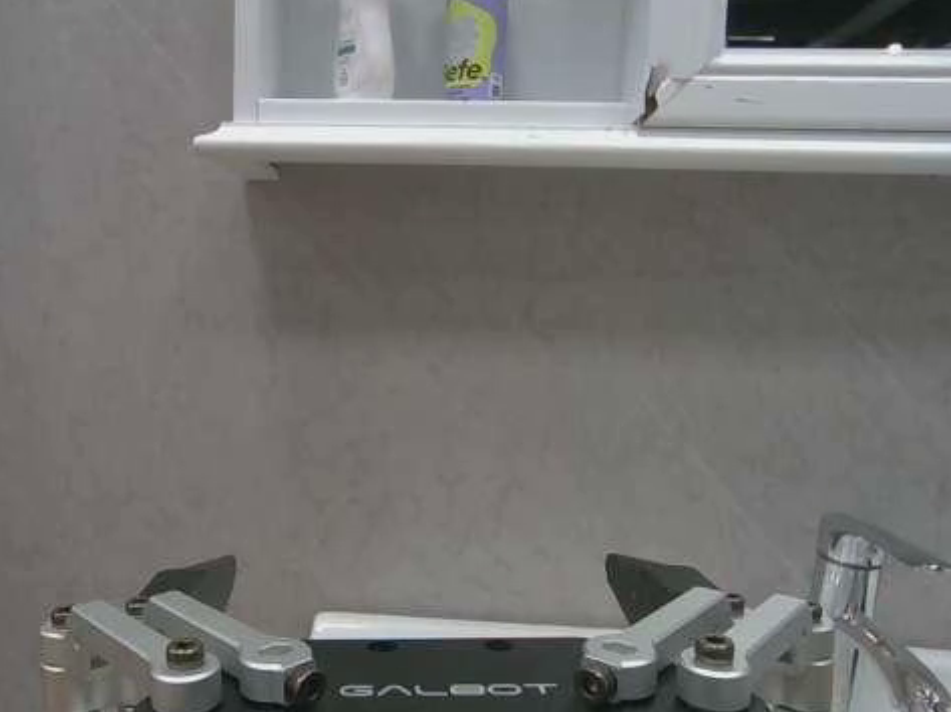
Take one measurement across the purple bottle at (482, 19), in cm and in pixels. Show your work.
True size ≈ 4.1 cm
Opposite edges: (447, 18), (505, 20)
Size in the image = √((505 - 447)² + (20 - 18)²) = 58 px
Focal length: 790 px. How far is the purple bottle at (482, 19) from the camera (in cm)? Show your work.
Distance from the camera = focal length × true size / size in the image = 790 × 4.1 / 58 = 55.8 cm
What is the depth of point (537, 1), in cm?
61.6
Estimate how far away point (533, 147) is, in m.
0.493
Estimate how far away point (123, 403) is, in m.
0.669
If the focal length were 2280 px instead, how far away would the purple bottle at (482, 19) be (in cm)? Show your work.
Distance from the camera = focal length × true size / size in the image = 2280 × 4.1 / 58 = 161.2 cm
